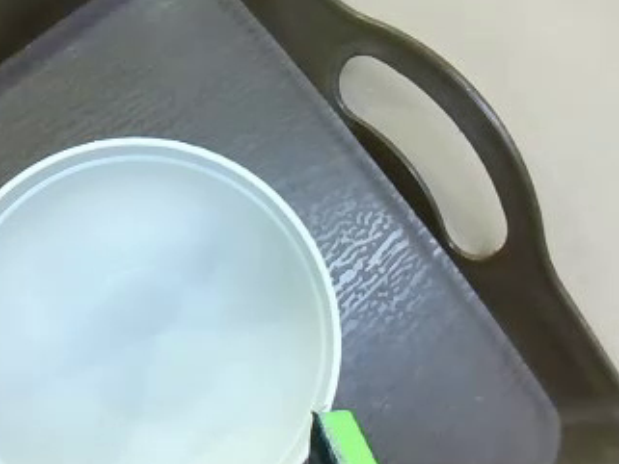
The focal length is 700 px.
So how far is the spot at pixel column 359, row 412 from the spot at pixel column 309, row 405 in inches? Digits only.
2.4

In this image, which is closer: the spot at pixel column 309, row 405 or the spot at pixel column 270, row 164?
spot at pixel column 309, row 405

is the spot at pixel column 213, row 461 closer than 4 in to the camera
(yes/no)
no

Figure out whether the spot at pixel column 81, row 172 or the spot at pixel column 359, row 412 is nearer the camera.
spot at pixel column 81, row 172

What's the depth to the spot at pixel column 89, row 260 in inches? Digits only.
9.0

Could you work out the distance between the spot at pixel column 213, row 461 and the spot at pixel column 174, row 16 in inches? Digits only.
6.4

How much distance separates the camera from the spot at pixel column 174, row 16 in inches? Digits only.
10.0

